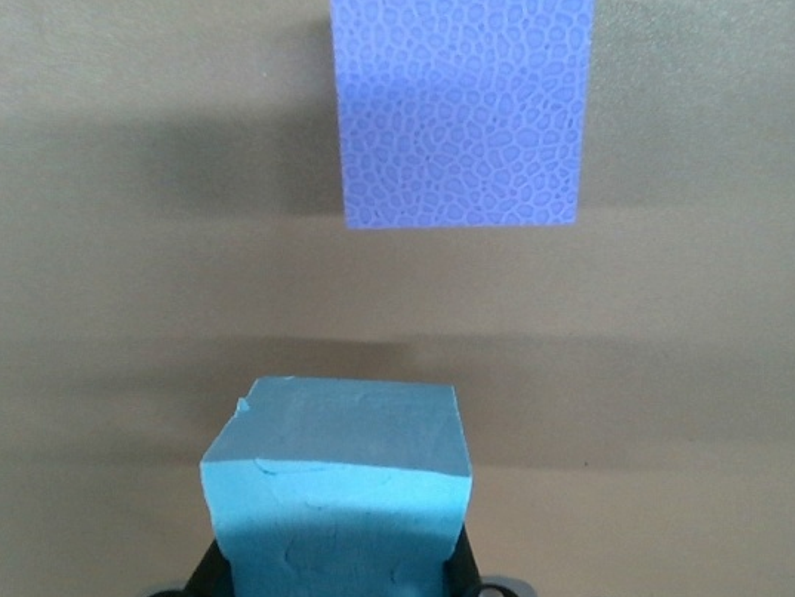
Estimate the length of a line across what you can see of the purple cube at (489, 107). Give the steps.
Physical size ≈ 5.7 cm
Edges: (338, 107), (585, 107)
Apparent size = 585 − 338 = 247 px
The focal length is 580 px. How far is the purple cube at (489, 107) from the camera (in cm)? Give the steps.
Distance from the camera = focal length × physical size / apparent size = 580 × 5.7 / 247 = 13.4 cm
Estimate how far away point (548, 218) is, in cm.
14.2
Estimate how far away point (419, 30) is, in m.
0.129
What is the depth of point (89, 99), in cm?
20.0
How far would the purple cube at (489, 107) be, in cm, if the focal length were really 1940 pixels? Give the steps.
Distance from the camera = focal length × physical size / apparent size = 1940 × 5.7 / 247 = 44.8 cm
